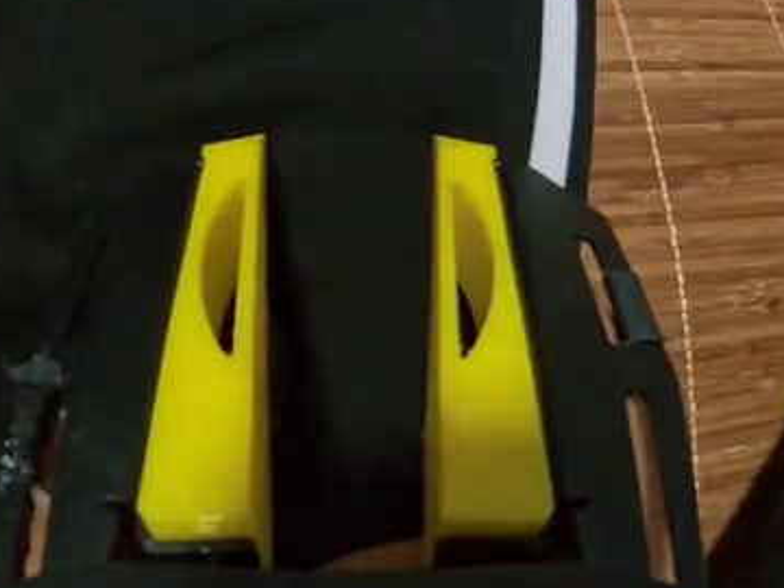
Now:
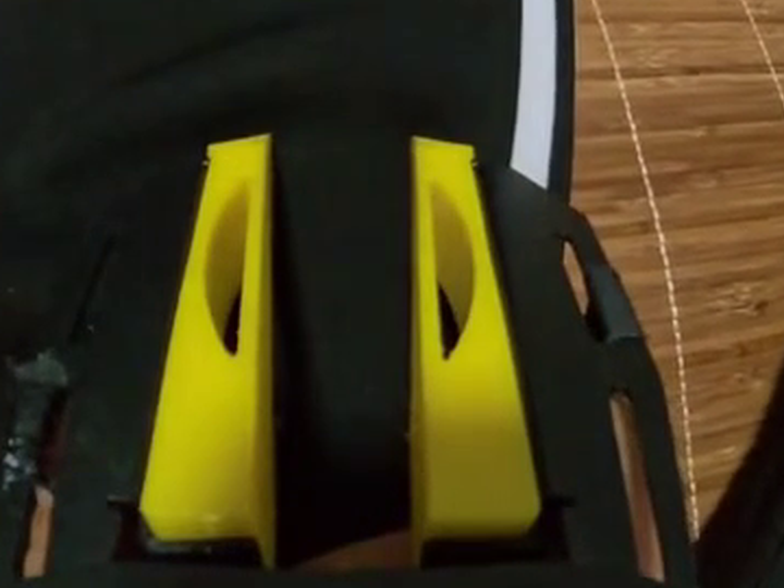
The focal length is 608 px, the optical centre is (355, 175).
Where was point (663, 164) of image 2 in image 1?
[677, 156]
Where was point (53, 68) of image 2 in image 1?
[83, 48]
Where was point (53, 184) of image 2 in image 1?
[77, 156]
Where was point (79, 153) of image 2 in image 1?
[104, 128]
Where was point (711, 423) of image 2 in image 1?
[718, 420]
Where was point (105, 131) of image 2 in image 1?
[130, 108]
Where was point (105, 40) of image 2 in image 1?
[134, 22]
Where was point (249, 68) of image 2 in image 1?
[270, 52]
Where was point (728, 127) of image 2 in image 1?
[746, 123]
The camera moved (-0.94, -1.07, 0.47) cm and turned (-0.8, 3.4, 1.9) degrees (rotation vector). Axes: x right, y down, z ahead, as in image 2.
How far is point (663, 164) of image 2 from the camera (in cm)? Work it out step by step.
Same point in image 1: (677, 156)
Lens distortion: too large to triangulate
Depth by eye ≈ 25.0 cm
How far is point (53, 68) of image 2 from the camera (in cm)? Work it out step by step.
Same point in image 1: (83, 48)
Lens distortion: too large to triangulate
Depth by eye ≈ 25.3 cm
